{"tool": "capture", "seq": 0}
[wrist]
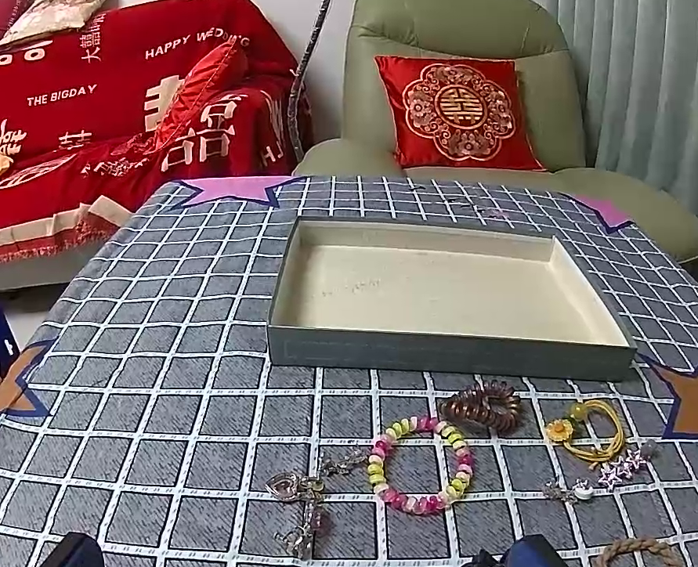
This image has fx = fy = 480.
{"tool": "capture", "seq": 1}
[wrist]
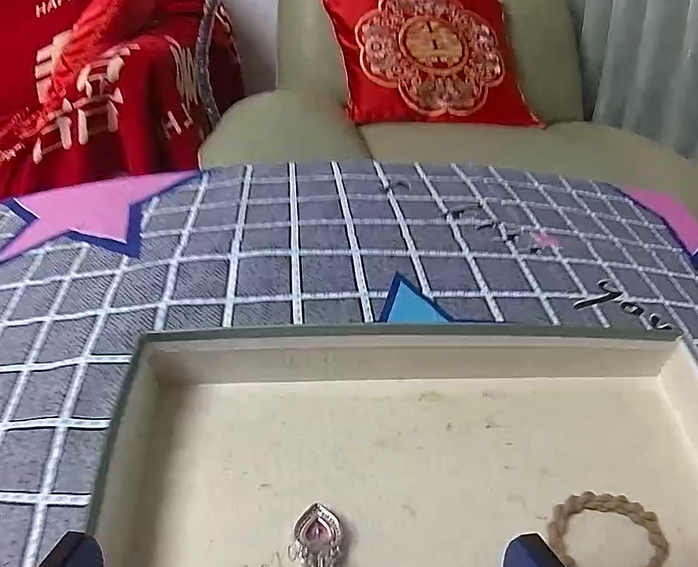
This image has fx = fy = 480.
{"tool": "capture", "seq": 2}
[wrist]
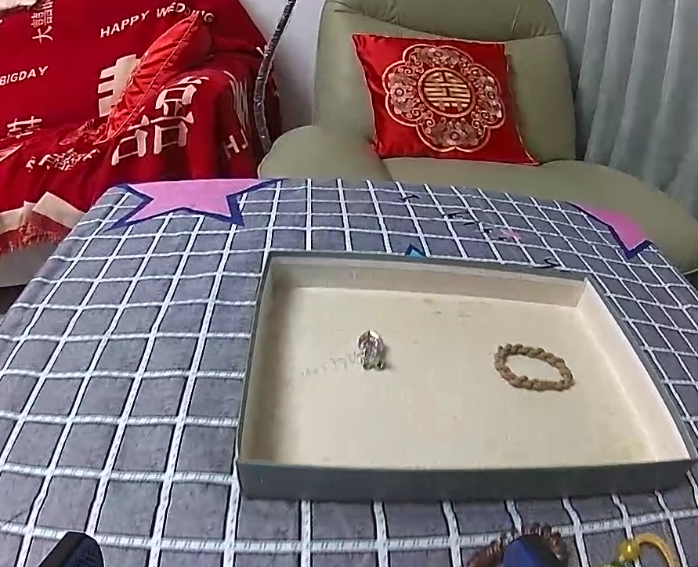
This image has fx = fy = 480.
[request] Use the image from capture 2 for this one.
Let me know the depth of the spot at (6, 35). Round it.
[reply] The depth is 124 cm.
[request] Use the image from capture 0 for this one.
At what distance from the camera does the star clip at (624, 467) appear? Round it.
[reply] Roughly 27 cm.
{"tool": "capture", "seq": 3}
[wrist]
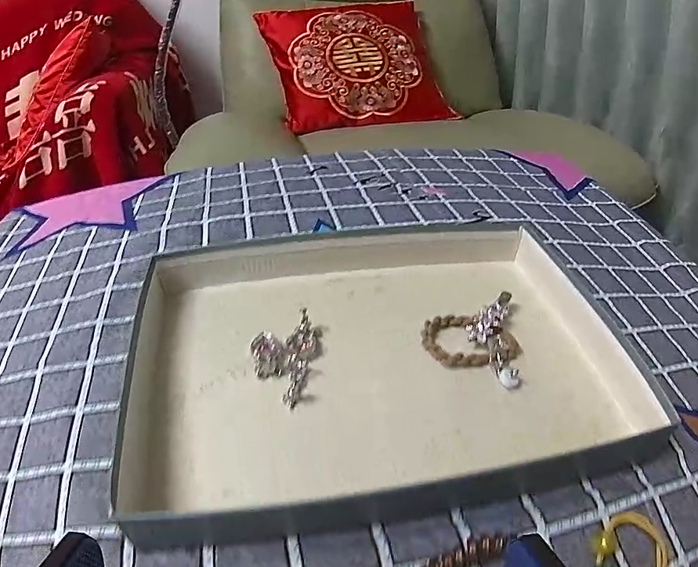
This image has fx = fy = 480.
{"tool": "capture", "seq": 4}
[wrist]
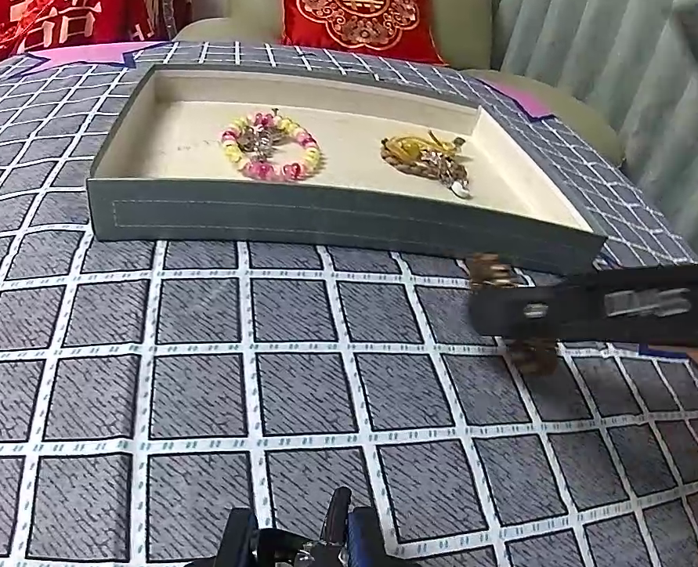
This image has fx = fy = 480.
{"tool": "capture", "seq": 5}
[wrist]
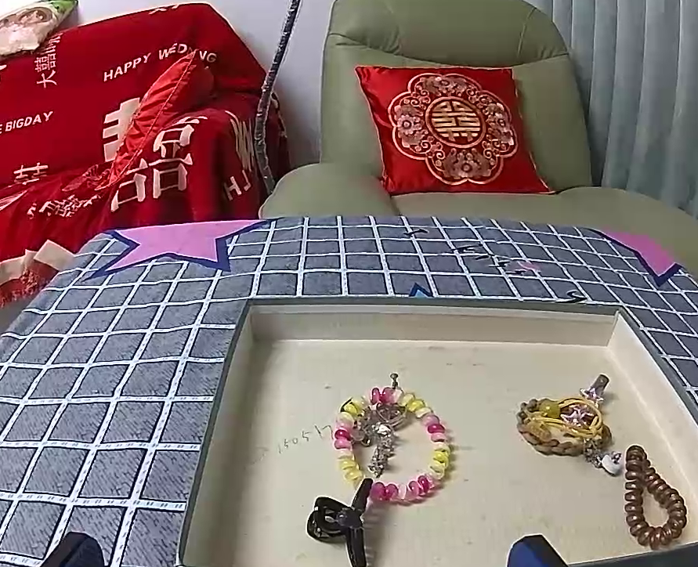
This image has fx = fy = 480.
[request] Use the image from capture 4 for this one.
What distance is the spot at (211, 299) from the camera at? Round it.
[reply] The depth is 20 cm.
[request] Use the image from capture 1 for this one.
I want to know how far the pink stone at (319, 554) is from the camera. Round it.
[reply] 15 cm from the camera.
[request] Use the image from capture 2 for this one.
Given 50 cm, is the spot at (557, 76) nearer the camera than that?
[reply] no
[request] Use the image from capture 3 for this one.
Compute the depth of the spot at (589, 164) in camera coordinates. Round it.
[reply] 89 cm.
